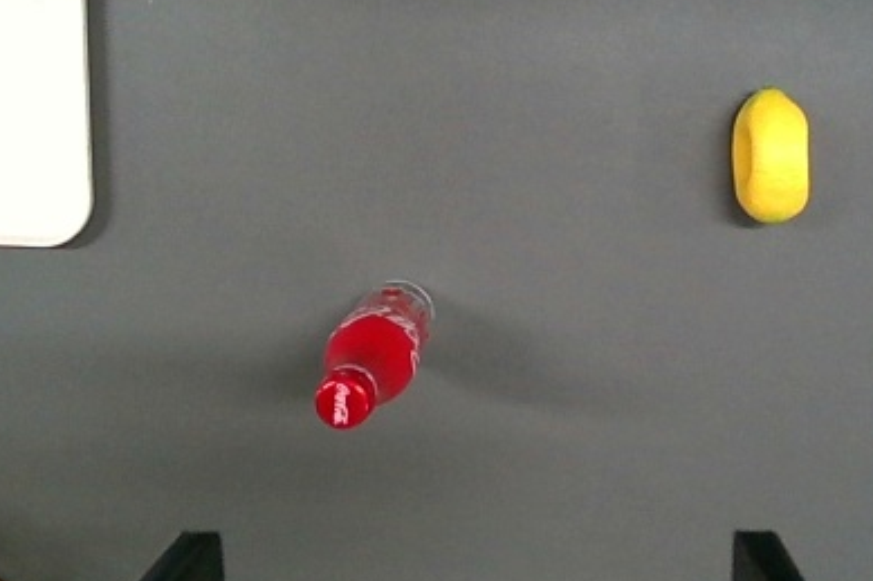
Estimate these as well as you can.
The distance of the yellow lemon at 770,158 from the red bottle at 371,360 is about 11.0 inches.
The real width of the yellow lemon at 770,158 is roughly 2.1 inches.
From one end to the other, the yellow lemon at 770,158 is roughly 3.5 inches.
Measured from the camera, the closer of the yellow lemon at 770,158 and the red bottle at 371,360 is the red bottle.
